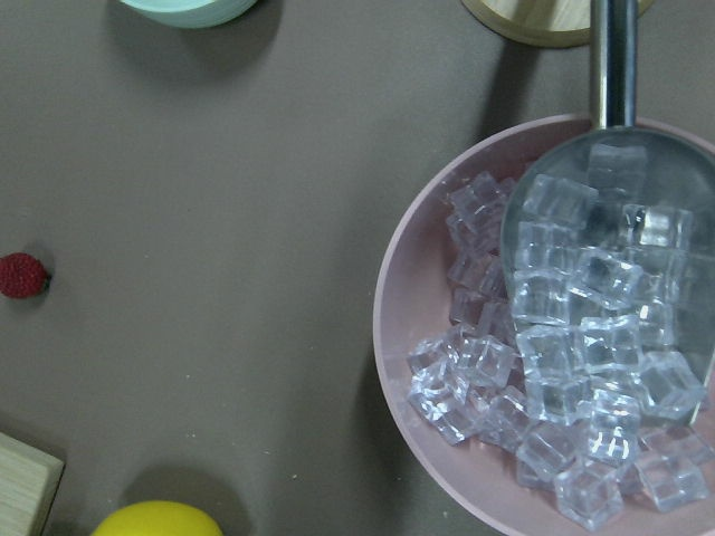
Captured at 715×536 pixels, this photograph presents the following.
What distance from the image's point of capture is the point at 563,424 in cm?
24.5

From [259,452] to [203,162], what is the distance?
0.666 feet

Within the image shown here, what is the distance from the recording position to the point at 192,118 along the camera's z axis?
0.369 meters

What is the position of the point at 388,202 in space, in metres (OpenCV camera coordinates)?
(0.020, -0.043, 0.347)

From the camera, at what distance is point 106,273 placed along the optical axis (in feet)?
1.201

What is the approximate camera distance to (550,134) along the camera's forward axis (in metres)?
0.251

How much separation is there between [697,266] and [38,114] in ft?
1.430

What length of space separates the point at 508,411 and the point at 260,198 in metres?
0.211

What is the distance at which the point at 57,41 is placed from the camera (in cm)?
38.9

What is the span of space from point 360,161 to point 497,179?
4.21 inches

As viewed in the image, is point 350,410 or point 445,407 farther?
point 350,410

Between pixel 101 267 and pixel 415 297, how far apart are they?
228 millimetres

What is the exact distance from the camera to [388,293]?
252 millimetres

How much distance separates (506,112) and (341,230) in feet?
0.444

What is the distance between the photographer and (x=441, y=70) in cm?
35.1

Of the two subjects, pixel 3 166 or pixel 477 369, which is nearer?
pixel 477 369

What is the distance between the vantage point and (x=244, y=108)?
366 millimetres

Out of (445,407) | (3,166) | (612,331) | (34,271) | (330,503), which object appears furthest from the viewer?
(3,166)

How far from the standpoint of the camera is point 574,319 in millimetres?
244

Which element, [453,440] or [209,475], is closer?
[453,440]

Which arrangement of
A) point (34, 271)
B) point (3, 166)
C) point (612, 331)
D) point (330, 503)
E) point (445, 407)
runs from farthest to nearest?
point (3, 166) → point (34, 271) → point (330, 503) → point (445, 407) → point (612, 331)

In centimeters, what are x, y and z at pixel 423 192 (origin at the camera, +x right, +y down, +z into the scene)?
(3.1, -3.5, 24.7)

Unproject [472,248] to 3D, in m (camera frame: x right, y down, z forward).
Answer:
(0.065, -0.010, 0.296)
